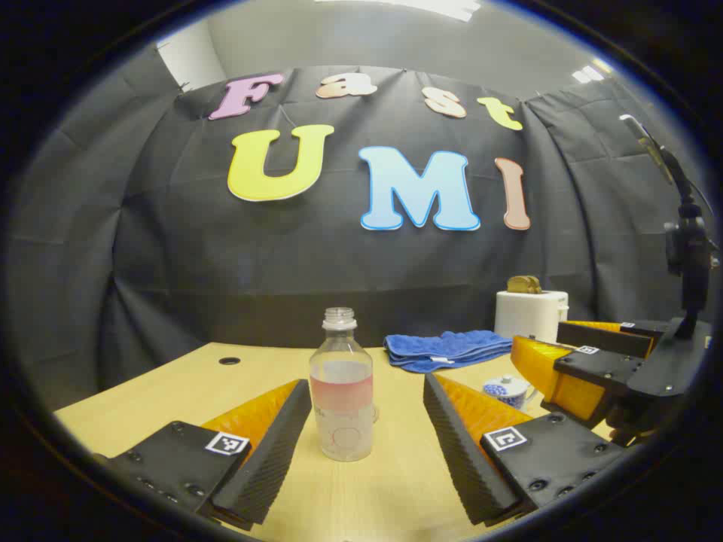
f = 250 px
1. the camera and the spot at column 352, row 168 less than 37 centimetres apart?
no
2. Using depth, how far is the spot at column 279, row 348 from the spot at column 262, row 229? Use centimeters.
about 39.5 centimetres
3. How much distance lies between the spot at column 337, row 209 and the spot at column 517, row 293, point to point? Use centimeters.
about 59.2 centimetres
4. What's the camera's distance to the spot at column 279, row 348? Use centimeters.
about 62.7 centimetres
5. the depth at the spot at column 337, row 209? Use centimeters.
about 66.3 centimetres
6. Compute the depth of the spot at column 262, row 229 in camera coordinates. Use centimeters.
about 64.7 centimetres
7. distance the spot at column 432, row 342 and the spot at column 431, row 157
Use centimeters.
about 64.9 centimetres
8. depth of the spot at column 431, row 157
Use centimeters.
about 69.0 centimetres
